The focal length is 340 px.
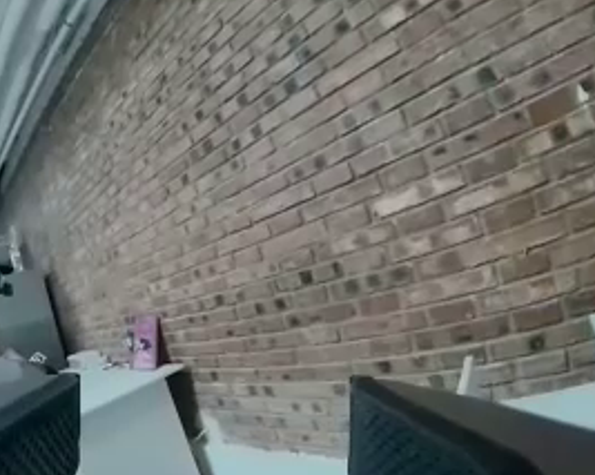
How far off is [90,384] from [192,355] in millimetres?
524

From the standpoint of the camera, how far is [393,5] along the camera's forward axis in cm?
76.5

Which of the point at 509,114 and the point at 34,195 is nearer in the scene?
the point at 509,114

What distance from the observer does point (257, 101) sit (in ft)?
3.290

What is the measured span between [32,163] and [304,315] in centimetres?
241.0

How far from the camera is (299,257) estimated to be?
1.019 meters

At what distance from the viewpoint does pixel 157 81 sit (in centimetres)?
120.9

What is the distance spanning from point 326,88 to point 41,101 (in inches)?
81.27

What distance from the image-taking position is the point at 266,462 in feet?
3.895

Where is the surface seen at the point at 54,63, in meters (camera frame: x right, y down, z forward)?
(-1.403, -1.060, 1.509)

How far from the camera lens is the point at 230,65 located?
1026 millimetres

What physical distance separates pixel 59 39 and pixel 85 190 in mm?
877

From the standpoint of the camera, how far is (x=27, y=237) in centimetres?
227.3

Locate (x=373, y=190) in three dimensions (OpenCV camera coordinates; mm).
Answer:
(196, -118, 883)

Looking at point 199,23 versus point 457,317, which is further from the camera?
point 199,23

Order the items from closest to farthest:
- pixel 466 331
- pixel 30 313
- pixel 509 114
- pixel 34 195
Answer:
pixel 509 114, pixel 466 331, pixel 30 313, pixel 34 195

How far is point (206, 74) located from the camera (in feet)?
3.547

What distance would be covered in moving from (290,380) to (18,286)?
207.3 cm

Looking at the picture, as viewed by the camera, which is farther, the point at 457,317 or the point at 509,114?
the point at 457,317

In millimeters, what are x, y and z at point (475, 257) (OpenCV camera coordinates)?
(416, 49, 787)

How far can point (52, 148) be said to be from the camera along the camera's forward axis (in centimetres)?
179.0

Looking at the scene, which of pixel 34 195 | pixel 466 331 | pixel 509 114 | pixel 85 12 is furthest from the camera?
pixel 34 195

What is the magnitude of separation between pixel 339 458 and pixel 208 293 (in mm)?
732
